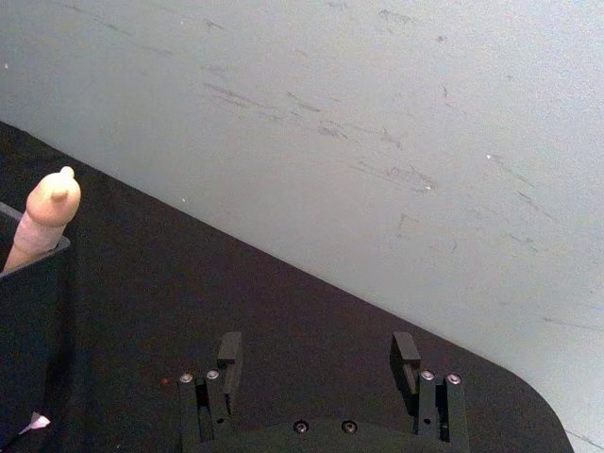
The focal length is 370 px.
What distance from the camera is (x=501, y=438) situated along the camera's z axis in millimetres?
345

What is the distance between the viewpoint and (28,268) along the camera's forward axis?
0.493 ft

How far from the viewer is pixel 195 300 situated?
35.2 cm

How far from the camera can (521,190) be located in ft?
1.191

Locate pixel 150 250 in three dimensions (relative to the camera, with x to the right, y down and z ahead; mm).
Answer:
(-157, 25, 390)

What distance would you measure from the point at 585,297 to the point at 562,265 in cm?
4.4

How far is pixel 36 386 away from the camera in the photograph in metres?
0.201

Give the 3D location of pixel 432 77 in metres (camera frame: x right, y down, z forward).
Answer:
(0.125, -0.141, 0.350)

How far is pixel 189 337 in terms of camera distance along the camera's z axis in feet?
1.030

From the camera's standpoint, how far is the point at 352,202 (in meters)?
0.417

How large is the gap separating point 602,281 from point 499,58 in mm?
245

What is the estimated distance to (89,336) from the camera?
0.282 m

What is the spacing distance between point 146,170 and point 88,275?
0.619 ft

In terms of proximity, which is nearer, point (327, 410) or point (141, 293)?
point (327, 410)

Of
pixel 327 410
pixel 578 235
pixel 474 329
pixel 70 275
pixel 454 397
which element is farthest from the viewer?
pixel 474 329

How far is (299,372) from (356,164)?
0.218 m

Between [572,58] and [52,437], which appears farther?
[572,58]
